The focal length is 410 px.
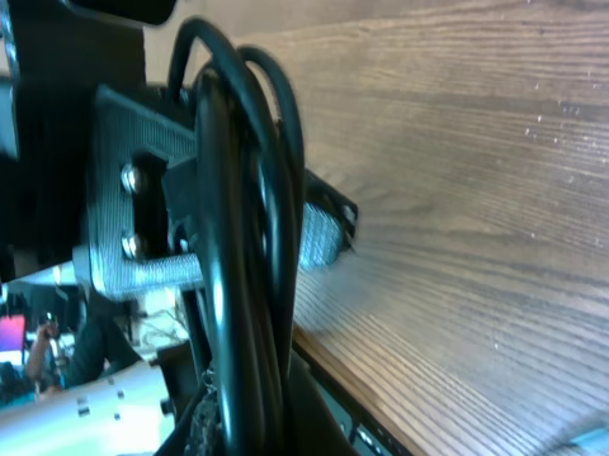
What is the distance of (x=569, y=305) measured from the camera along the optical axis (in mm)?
273

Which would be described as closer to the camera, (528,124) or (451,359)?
(528,124)

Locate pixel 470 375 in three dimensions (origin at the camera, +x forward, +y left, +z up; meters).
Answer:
(0.320, -0.124, -0.112)

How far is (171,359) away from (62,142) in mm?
293

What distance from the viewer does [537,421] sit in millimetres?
282

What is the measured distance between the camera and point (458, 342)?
0.329 meters

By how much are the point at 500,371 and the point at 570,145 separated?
16.2cm

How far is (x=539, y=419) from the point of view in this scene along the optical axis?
28.1cm

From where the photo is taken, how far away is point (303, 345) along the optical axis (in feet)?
1.570

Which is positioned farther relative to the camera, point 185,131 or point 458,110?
point 458,110

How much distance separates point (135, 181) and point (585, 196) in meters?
0.271

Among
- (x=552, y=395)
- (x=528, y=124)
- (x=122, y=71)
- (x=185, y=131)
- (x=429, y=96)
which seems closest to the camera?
(x=185, y=131)

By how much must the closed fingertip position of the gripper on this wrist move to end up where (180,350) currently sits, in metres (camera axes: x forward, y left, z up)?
(0.278, 0.107, -0.079)

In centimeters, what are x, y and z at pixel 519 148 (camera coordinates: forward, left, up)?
(30.3, -15.2, 5.6)

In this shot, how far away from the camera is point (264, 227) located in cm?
7.4

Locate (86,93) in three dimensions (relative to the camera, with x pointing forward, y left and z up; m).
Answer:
(0.115, 0.064, 0.040)

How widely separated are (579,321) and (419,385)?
13.6 cm

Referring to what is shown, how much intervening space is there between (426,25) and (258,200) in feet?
1.193

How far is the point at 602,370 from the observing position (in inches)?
10.11

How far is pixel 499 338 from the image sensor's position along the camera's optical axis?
1.000 feet

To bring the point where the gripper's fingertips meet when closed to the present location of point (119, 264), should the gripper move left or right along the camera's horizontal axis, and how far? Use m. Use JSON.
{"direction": "left", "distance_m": 0.053}

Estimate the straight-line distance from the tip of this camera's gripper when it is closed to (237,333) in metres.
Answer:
0.034

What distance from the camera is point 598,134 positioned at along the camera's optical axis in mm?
266

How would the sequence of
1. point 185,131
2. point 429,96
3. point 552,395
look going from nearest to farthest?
1. point 185,131
2. point 552,395
3. point 429,96

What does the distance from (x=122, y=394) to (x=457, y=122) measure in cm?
35.2

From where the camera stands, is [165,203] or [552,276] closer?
[165,203]

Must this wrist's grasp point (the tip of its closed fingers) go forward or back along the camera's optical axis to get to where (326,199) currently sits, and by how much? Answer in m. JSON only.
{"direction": "forward", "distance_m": 0.020}
